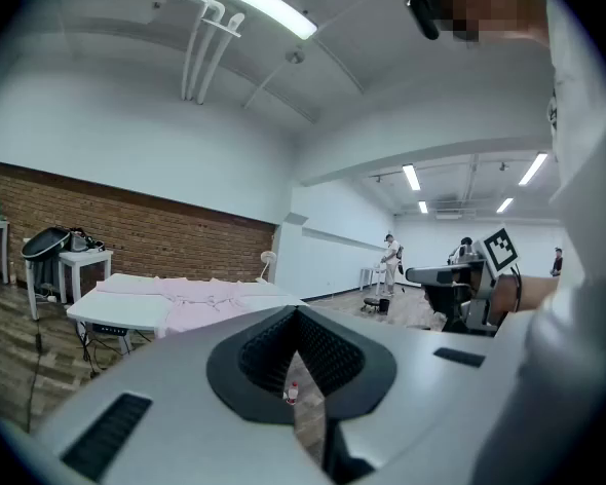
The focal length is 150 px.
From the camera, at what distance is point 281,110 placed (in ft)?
6.28

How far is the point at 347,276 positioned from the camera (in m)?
4.21

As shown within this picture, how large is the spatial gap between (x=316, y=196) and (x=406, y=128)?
199.3 cm

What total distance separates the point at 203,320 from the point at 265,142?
2.45m

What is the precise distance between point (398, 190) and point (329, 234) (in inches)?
113.88

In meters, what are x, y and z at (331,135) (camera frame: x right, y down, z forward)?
(0.423, -1.540, 1.941)

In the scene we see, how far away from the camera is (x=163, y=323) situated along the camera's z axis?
1.379 ft

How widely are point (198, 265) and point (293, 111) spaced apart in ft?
8.57

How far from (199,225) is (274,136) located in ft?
5.98

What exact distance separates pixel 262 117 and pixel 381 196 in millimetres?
4423

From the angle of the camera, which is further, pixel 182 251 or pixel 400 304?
pixel 400 304

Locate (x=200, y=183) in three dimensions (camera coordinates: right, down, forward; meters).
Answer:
(-1.220, -0.699, 1.566)

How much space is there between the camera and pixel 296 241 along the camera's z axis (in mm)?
2586

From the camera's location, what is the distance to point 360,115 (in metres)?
1.61

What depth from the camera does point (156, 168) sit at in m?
1.19

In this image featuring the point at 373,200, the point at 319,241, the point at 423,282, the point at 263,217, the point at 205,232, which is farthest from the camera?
the point at 373,200

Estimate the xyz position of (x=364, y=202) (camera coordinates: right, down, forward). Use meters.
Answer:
(1.846, -1.174, 4.440)

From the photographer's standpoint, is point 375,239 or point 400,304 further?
point 375,239

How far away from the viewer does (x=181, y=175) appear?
139.3cm

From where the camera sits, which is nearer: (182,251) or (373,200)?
(182,251)

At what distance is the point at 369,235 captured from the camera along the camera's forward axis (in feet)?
15.67

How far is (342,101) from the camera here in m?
1.79

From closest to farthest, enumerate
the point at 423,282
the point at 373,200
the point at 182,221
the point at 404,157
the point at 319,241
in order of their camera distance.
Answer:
1. the point at 423,282
2. the point at 404,157
3. the point at 182,221
4. the point at 319,241
5. the point at 373,200
